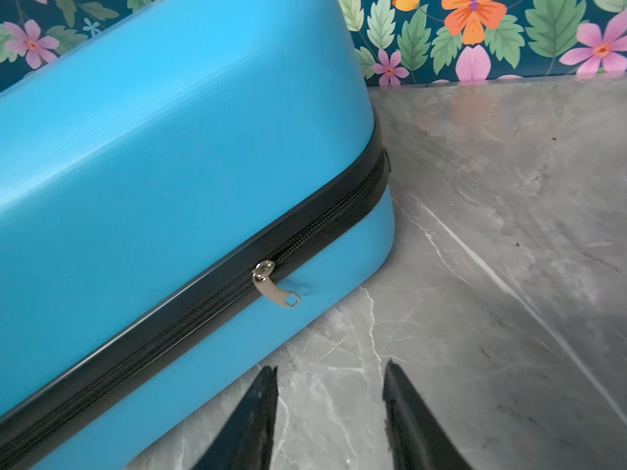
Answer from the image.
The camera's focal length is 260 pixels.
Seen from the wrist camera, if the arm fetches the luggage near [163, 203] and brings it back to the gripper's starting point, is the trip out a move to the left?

yes

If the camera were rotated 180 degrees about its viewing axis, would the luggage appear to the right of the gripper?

yes

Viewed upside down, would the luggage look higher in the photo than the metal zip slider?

no

